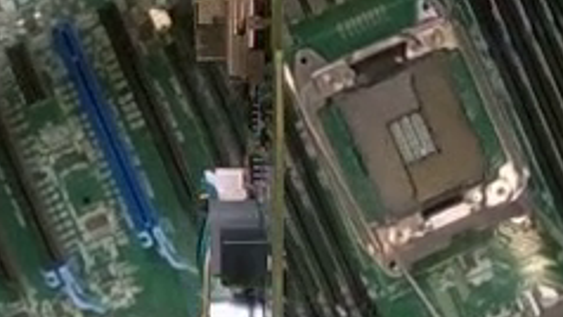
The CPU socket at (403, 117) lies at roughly 0.387 meters from the camera.
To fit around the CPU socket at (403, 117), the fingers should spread 0.078 meters.
